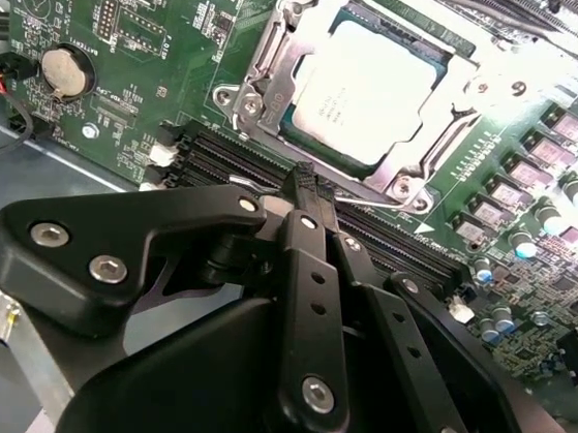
Operator: Along the viewing direction, how far away is pixel (139, 105)?
Robot: 17.8 cm
Operator: depth check: pixel (257, 423) beyond pixel (145, 178)? (yes/no)
Robot: no
Operator: what depth is pixel (495, 0) at
Robot: 13.3 cm
Operator: From where this photo was taken, how far away is pixel (7, 258)?
Robot: 6.5 cm
Operator: What distance separates pixel (3, 106) from the camera?
Robot: 19.8 cm
Operator: dist pixel (352, 191) to pixel (3, 106)?
Robot: 17.6 cm
